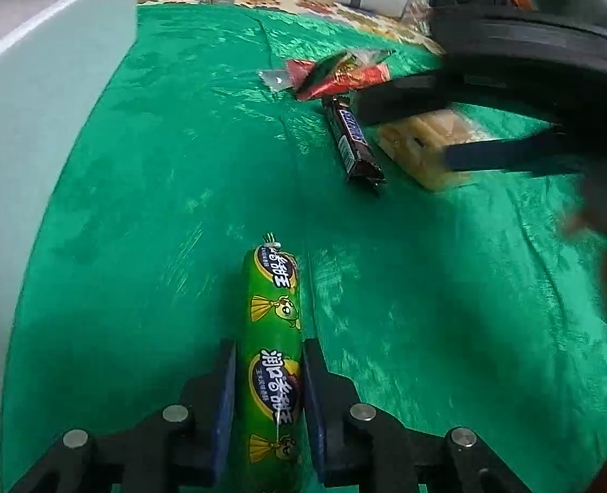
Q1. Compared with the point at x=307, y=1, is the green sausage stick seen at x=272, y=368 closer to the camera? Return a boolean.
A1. true

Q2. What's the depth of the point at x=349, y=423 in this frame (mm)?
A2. 74 millimeters

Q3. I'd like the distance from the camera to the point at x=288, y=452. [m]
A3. 0.087 meters

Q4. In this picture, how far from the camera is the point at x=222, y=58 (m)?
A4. 0.316 meters

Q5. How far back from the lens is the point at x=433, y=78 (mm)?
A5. 126 millimeters

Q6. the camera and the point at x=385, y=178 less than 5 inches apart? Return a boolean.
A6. false

